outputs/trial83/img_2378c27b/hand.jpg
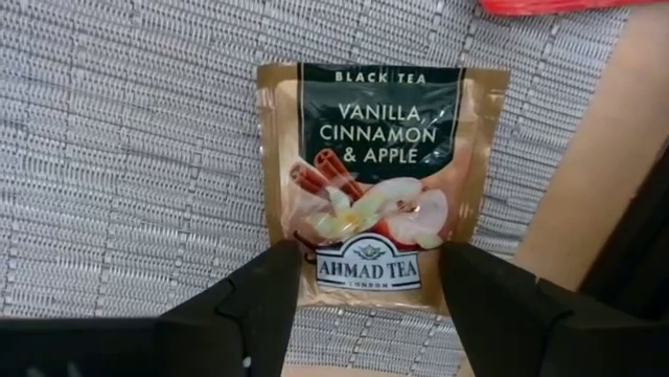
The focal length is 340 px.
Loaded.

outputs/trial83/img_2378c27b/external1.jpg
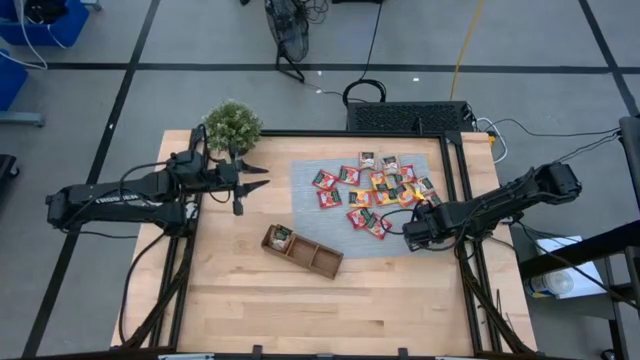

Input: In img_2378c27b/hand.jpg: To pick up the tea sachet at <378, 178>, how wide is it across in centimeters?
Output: 5.9
